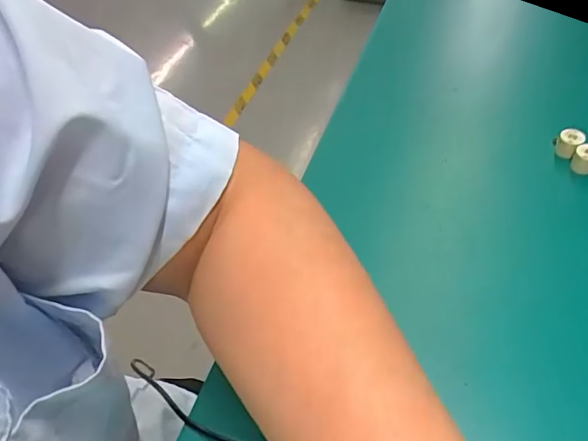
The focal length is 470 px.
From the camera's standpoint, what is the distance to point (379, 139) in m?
1.044

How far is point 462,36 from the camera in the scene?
0.792m

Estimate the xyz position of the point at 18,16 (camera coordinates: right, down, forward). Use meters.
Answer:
(-0.098, -0.072, 0.168)

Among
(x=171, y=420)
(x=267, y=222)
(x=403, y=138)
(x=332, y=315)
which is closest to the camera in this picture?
(x=332, y=315)

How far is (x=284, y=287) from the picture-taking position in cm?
20.5

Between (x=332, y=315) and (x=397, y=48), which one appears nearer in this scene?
(x=332, y=315)

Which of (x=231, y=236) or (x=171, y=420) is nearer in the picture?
(x=231, y=236)

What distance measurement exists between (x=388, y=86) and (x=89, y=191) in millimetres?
787

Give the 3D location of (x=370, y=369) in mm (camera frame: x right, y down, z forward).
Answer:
(30, 59, 184)

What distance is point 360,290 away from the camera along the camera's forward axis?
20.6cm

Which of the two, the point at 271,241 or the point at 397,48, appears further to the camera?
the point at 397,48

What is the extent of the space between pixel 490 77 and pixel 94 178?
0.882 m

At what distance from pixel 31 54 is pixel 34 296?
0.320 feet

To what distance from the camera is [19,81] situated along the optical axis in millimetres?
161

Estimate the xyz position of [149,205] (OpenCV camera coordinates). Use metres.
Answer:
(-0.058, -0.006, 0.188)

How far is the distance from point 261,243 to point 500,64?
2.642 ft

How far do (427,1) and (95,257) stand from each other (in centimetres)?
64.6

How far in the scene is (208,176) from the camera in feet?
0.695

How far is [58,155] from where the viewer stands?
161 millimetres

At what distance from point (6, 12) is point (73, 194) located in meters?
0.067

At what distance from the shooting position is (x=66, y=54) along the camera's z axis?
0.170m

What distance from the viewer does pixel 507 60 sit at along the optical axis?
33.30 inches

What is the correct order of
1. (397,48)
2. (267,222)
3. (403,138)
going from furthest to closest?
1. (403,138)
2. (397,48)
3. (267,222)
